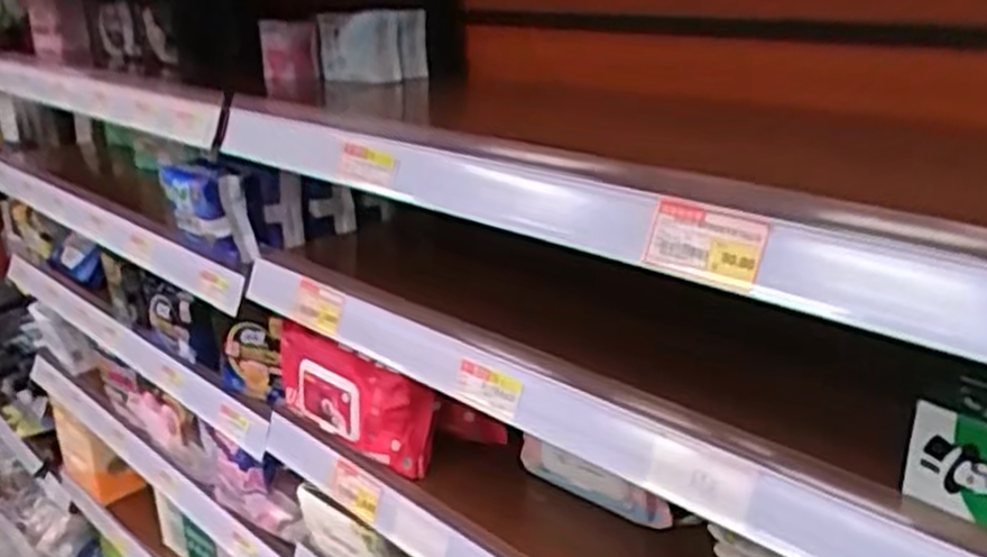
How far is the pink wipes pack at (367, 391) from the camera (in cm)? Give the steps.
Endpoints: (280, 359), (432, 440)
True size ≈ 16.3 cm
Size in the image = sqrt((432 - 280)^2 + (440 - 359)^2) = 172 px
Focal length ≈ 880 px
Depth = focal length * true size / size in the image = 880 * 16.3 / 172 = 83.4 cm
